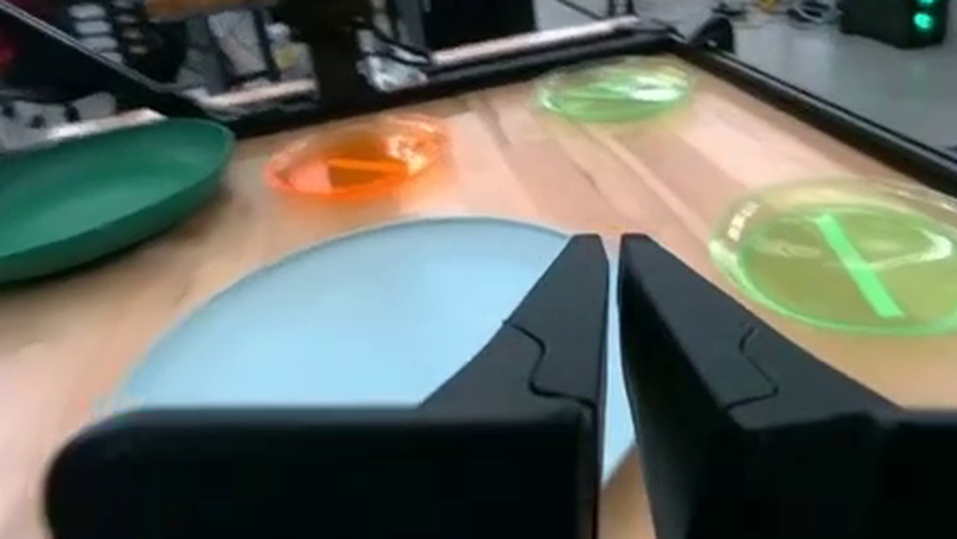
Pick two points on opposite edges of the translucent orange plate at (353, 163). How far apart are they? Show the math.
Physical span ≈ 15.1 cm
Opposite edges: (269, 183), (448, 142)
Span in the image = √((448 − 269)² + (183 − 142)²) = 184 px
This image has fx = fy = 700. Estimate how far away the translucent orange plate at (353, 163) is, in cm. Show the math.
Depth = focal length × physical span / span in the image = 700 × 15.1 / 184 = 57.4 cm
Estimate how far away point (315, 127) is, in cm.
70.7
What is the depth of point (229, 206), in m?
0.56
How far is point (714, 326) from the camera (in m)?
0.07
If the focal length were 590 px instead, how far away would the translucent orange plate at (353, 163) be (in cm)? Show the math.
Depth = focal length × physical span / span in the image = 590 × 15.1 / 184 = 48.4 cm
